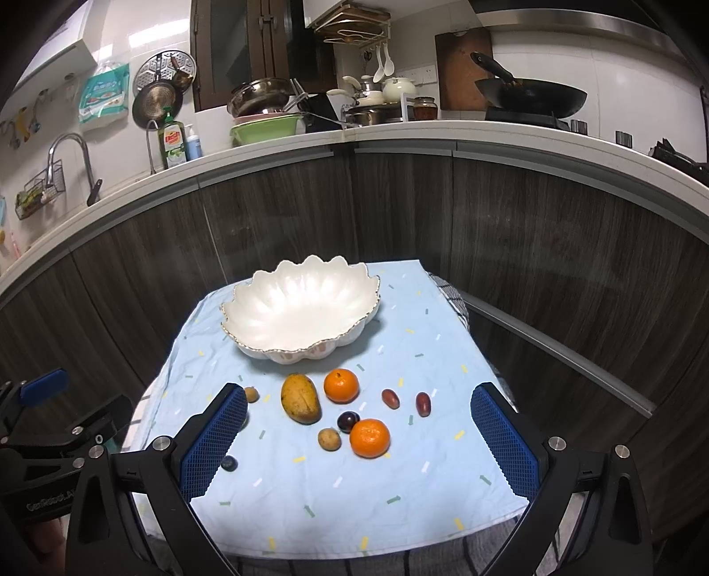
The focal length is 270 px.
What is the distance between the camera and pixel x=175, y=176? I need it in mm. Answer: around 479 mm
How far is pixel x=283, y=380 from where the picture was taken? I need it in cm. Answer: around 38.7 cm
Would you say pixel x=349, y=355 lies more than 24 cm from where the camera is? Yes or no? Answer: yes
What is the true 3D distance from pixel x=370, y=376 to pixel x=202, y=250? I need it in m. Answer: around 0.541 m
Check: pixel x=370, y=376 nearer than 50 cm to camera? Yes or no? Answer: yes
